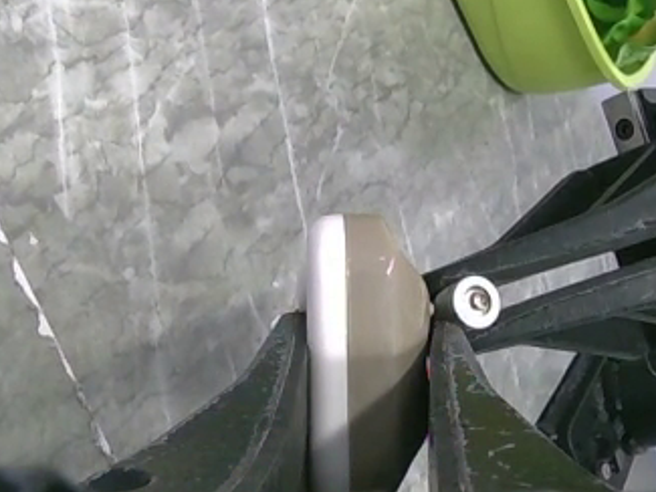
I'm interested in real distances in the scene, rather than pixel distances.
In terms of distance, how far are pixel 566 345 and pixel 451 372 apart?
0.08 m

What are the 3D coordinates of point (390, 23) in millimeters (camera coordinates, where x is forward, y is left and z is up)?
(426, -34, 120)

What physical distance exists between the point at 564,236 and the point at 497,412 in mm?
68

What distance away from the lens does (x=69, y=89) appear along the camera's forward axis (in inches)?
9.82

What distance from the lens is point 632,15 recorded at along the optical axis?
473mm

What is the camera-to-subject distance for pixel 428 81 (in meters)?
0.44

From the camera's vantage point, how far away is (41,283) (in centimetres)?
22.5

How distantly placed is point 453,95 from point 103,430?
0.31m

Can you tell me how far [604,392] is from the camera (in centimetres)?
49.9

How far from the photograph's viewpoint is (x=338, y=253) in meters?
0.13

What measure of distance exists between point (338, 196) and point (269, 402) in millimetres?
247

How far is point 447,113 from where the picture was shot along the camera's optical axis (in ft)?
1.48

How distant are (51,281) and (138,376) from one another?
3.8 cm

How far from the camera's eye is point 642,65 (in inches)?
20.84

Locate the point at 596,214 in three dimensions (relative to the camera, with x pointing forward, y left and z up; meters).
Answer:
(0.155, -0.054, 0.006)

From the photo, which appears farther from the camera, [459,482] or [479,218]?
[479,218]

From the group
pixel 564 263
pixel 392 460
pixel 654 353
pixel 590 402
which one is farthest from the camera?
pixel 590 402

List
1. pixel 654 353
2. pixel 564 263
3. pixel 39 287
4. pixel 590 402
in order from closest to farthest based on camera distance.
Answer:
pixel 564 263 < pixel 654 353 < pixel 39 287 < pixel 590 402

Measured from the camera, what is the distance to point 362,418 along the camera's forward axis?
12.4 centimetres

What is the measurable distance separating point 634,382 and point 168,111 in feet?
1.18

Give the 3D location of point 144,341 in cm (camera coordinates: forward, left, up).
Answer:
(24.6, 5.5, -2.9)

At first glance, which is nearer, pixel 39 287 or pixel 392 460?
pixel 392 460

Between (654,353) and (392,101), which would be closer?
(654,353)
